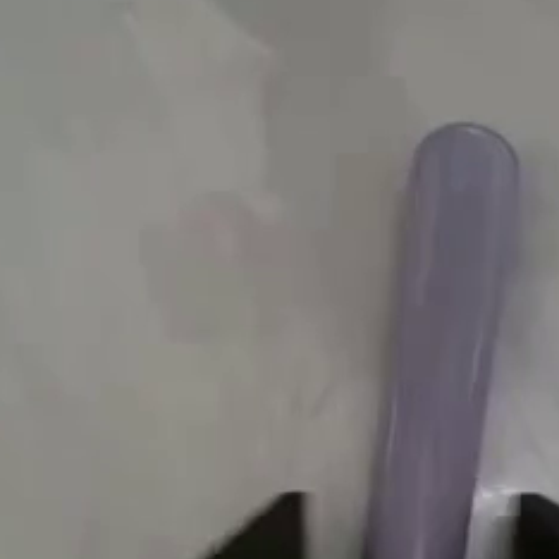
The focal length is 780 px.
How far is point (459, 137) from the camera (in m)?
0.112
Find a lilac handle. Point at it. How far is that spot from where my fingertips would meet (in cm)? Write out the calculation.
Where the fingertips would meet: at (414, 530), depth ≈ 10.9 cm
Lilac handle: at (440, 345), depth ≈ 10.4 cm
Forward = object depth - fingertip depth = 10.4 - 10.9 = -0.5 cm
Right of the fingertips ≈ 0.3 cm
Down from the fingertips ≈ -2.5 cm
Straight-line distance = √(forward² + right² + down²) = √((-0.5)² + 0.3² + (-2.5)²) = 2.6 cm
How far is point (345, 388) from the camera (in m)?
0.108
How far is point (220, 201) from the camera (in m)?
0.116
